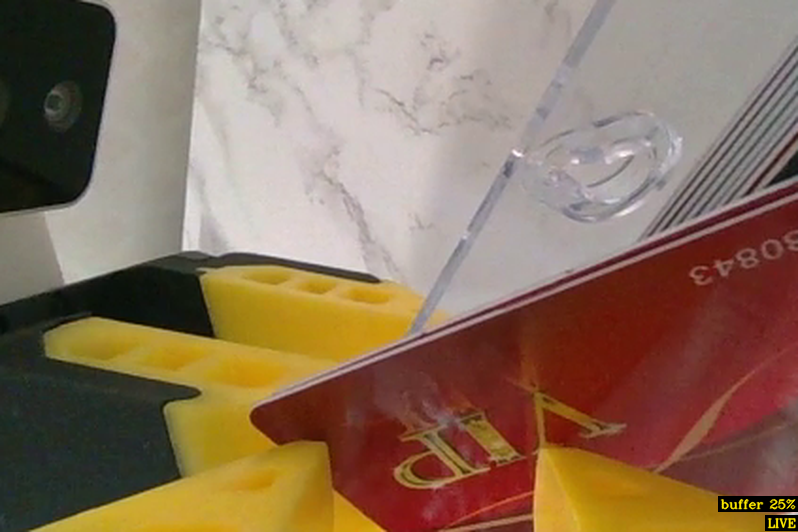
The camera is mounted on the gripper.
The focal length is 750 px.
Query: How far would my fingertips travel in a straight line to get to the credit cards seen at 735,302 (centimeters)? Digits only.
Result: 4.3
